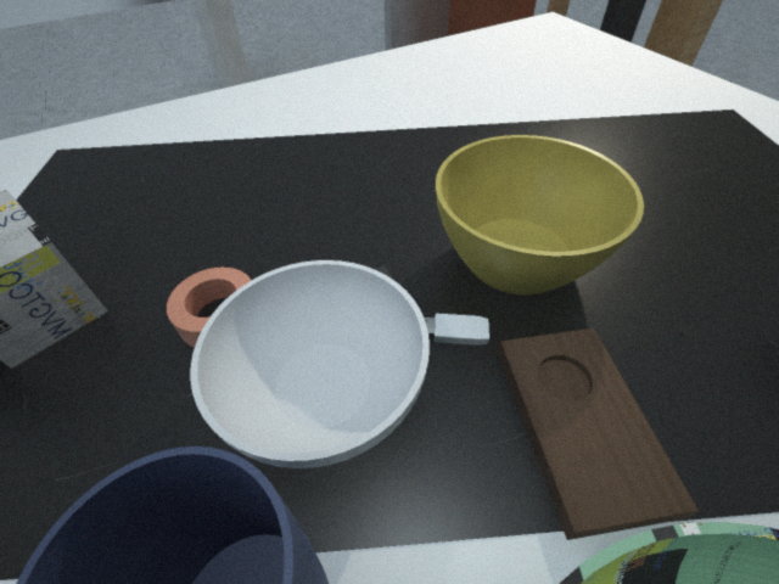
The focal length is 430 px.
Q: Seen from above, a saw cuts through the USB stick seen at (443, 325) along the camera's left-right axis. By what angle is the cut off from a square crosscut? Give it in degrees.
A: About 82°.
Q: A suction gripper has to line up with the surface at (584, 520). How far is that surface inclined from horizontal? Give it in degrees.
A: About 0°.
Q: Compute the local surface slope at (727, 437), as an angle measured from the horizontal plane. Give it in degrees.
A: About 0°.
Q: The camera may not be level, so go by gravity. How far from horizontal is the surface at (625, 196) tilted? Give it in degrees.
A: About 80°.
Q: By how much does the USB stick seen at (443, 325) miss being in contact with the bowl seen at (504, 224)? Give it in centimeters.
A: About 2.3 centimeters.
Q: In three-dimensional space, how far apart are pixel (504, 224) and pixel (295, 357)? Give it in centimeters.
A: About 18.4 centimeters.
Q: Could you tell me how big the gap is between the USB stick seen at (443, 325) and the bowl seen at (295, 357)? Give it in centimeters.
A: About 1.8 centimeters.
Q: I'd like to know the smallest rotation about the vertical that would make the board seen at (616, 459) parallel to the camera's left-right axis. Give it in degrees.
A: About 82°.
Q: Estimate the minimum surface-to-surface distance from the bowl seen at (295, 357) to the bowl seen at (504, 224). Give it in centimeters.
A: About 4.7 centimeters.
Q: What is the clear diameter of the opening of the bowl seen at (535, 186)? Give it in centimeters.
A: About 11.7 centimeters.
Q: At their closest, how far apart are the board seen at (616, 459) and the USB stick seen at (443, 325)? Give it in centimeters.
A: About 0.8 centimeters.
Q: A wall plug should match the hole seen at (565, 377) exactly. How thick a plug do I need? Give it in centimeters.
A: About 2.9 centimeters.
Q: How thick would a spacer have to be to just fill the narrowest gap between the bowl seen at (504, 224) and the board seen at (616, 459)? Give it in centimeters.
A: About 2.9 centimeters.
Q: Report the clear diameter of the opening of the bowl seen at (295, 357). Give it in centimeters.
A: About 11.1 centimeters.
